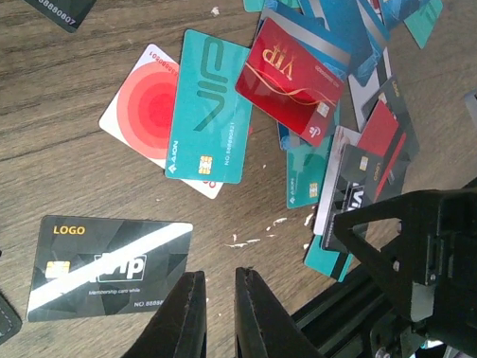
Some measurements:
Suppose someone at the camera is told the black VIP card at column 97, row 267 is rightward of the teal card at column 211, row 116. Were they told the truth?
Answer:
no
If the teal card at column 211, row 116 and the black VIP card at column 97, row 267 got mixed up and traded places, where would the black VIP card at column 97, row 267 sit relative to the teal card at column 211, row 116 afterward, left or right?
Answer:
right
